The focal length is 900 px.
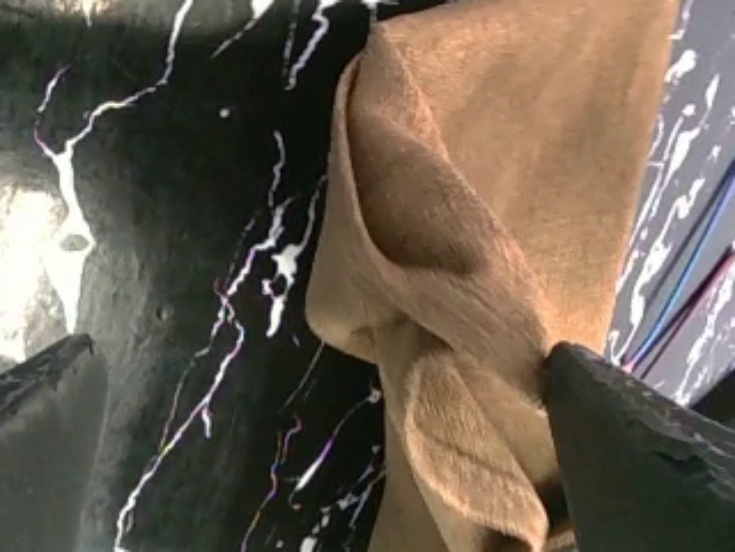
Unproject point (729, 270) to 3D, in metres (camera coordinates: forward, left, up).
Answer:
(0.544, -0.218, 0.004)

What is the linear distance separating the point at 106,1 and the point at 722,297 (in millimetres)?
477

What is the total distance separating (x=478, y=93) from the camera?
0.246 meters

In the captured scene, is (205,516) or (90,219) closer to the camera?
(90,219)

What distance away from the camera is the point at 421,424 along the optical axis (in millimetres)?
178

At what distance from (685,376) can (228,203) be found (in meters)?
0.430

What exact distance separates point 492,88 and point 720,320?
0.382 meters

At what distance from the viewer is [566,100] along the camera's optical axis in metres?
0.281

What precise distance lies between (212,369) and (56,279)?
5.9 cm

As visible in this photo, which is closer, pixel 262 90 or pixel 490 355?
pixel 490 355

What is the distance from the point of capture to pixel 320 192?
9.21 inches

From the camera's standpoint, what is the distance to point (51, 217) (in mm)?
177

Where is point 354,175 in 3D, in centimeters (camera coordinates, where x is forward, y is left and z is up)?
(18.8, 0.3, 2.1)

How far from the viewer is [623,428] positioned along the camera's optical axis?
4.46 inches

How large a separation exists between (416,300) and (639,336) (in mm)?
332

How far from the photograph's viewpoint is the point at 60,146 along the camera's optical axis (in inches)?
6.73

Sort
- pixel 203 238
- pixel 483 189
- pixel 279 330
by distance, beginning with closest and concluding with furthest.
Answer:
1. pixel 203 238
2. pixel 279 330
3. pixel 483 189

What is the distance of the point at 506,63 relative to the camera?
0.818 feet

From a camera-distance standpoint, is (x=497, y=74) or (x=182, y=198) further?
(x=497, y=74)

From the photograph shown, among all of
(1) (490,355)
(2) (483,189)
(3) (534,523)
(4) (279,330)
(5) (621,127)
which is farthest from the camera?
(5) (621,127)

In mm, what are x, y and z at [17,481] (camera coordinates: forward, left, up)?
(107, 42, -25)

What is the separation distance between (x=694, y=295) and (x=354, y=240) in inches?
15.03

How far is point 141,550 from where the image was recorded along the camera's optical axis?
0.242 meters
